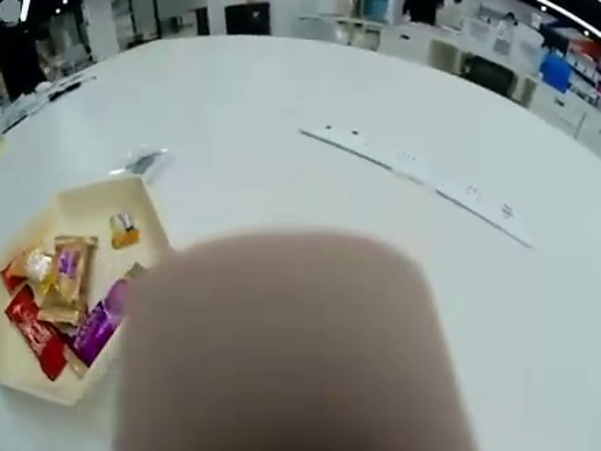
Point <459, 45> is at a depth of 1510 millimeters.
A straight line from point <459, 45> to point <200, 115> would be 2019 millimeters long.
From the viewpoint of this photo, point <332, 88> is 468 millimeters away.
The photo places point <470, 100> at a depth of 503 millimeters.
The distance from the camera to point <216, 116> is 382 millimeters.
